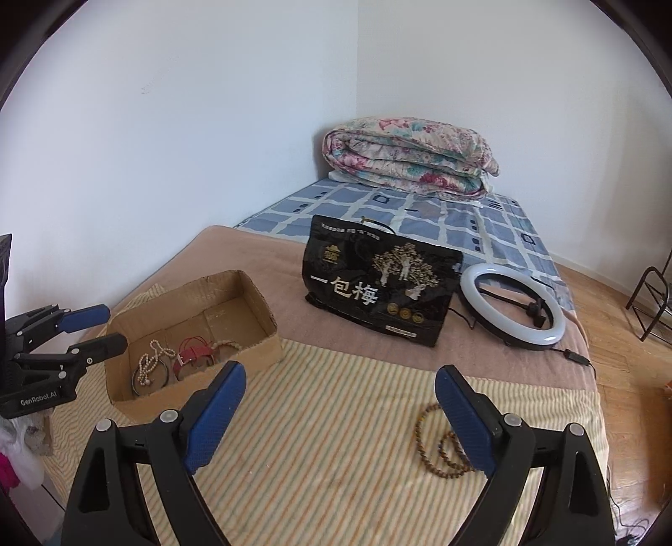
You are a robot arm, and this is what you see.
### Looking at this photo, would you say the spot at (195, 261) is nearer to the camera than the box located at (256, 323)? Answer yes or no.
no

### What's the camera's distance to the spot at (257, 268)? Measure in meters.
0.531 m

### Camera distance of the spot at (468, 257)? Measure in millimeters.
612 mm

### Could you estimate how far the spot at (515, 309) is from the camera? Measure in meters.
0.430 m

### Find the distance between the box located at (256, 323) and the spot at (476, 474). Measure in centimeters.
38.1 cm

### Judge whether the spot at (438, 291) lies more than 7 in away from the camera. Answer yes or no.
yes

